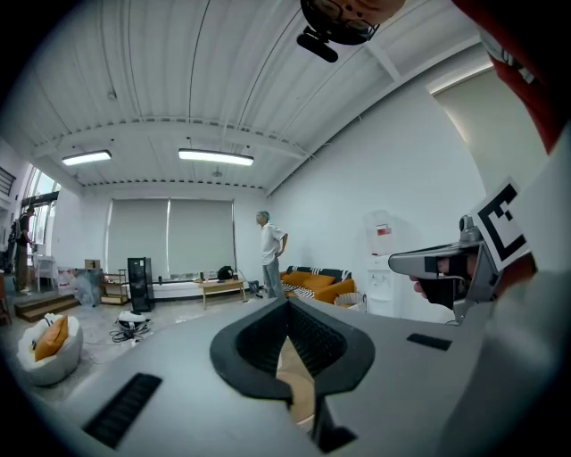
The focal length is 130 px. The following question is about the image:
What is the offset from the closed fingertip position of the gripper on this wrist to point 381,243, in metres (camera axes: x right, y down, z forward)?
(0.943, 0.071, 1.073)

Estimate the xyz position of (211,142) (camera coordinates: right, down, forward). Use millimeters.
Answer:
(-1211, -1444, 1797)

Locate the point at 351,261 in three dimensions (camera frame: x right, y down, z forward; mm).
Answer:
(897, 432, 1735)

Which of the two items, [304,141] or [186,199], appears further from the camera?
[186,199]

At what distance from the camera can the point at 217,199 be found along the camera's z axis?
3208mm

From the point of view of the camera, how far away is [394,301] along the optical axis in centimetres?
99.3

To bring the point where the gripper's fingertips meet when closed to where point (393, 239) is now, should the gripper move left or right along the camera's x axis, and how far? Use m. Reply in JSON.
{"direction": "right", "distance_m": 1.057}

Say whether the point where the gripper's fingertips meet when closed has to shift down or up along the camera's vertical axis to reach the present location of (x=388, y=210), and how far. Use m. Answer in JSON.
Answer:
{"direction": "up", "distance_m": 0.286}

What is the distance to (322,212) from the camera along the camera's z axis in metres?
2.199

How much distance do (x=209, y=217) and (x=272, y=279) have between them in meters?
2.427

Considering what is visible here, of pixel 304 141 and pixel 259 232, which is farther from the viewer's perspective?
pixel 259 232

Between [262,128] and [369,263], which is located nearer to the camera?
[369,263]

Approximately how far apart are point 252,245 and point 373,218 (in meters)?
2.971

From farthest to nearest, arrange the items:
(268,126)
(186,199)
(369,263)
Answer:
(186,199) > (268,126) > (369,263)

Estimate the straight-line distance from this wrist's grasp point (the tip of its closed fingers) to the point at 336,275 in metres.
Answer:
2.020

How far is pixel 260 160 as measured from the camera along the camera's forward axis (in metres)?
2.528

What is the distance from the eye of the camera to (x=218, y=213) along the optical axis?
331.4 centimetres

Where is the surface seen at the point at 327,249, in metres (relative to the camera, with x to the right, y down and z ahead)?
(0.671, 0.302, 2.107)

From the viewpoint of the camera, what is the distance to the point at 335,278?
1875 millimetres

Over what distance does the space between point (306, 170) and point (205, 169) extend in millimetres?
2117

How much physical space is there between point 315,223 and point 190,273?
121.96 inches

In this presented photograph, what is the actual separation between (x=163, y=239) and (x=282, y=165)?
3295 mm

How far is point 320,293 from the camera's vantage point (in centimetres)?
137.2

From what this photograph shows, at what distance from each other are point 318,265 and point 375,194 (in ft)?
4.783

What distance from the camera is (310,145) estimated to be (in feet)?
6.966

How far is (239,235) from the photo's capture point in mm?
3419

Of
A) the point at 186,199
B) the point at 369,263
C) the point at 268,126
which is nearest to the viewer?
the point at 369,263
